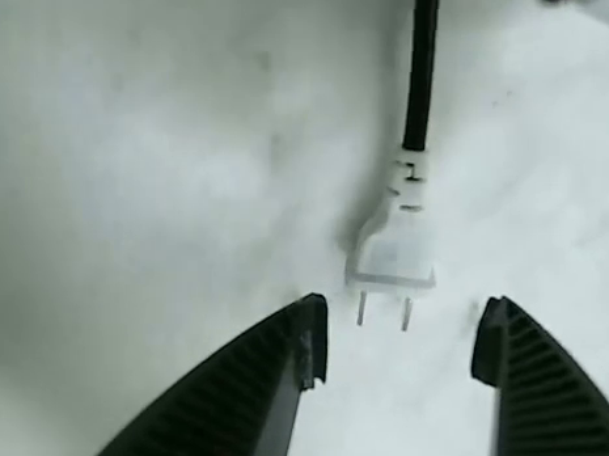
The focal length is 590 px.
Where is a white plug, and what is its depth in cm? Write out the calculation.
Pixel: (390, 262)
Edges: (358, 242), (430, 237)
Size in the image = sqrt((430 - 358)^2 + (242 - 237)^2) = 72 px
Actual size ≈ 1.9 cm
Depth = focal length * actual size / size in the image = 590 * 1.9 / 72 = 15.6 cm
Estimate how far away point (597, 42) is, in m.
0.135
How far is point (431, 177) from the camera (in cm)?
15.2
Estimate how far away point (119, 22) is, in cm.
13.8
